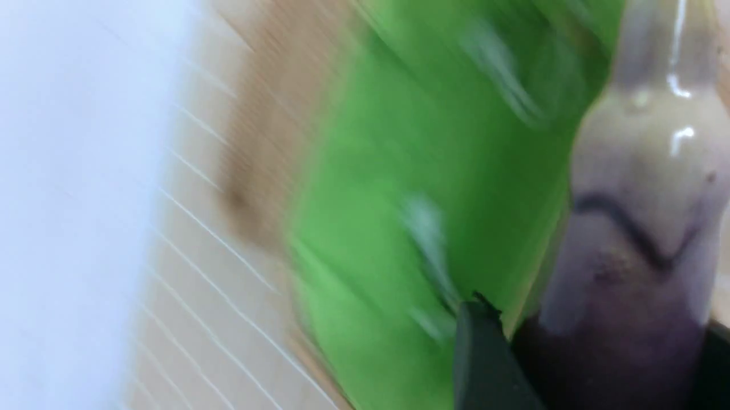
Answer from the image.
When the spot at pixel <324, 177> and the spot at pixel <110, 65> are compared by camera distance, the farther is the spot at pixel <110, 65>.
From the camera's viewpoint, the closer of the spot at pixel <672, 350> and the spot at pixel <369, 201> is the spot at pixel <672, 350>.
When the spot at pixel <618, 343> and the spot at pixel <58, 288> are compared by camera distance, the farther is the spot at pixel <58, 288>.
The camera's distance to the spot at pixel <598, 303> comes out to 88 mm.
The distance of the spot at pixel <110, 65> from the spot at pixel <369, 201> is about 370 mm.
